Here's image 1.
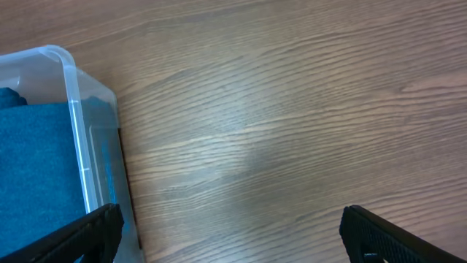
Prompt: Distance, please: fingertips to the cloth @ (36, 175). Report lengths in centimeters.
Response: About 34.1 cm

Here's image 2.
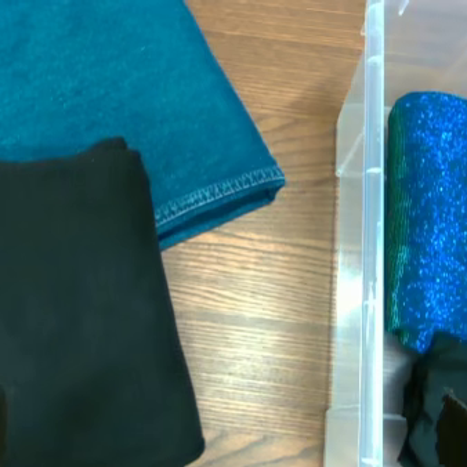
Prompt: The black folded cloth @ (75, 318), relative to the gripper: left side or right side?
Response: Left

